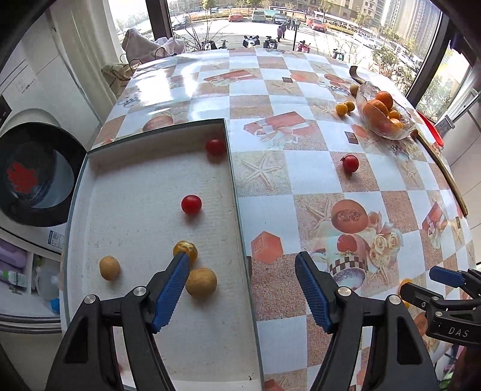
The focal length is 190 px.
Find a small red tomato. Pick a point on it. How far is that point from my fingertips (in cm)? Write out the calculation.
Where the fingertips would meet: pixel (242, 253), depth ≈ 13.1 cm
Small red tomato: pixel (191, 204), depth ≈ 17.5 cm
Forward = object depth - fingertip depth = 17.5 - 13.1 = 4.4 cm
Right of the fingertips ≈ -4.9 cm
Down from the fingertips ≈ -3.6 cm
Straight-line distance = sqrt(forward^2 + right^2 + down^2) = sqrt(4.4^2 + (-4.9)^2 + (-3.6)^2) = 7.5 cm
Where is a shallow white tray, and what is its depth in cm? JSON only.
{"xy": [134, 182], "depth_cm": 20.5}
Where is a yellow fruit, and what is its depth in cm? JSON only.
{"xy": [182, 246], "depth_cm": 15.5}
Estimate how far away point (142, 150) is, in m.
0.218
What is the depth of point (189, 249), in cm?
15.6
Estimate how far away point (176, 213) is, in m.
0.189
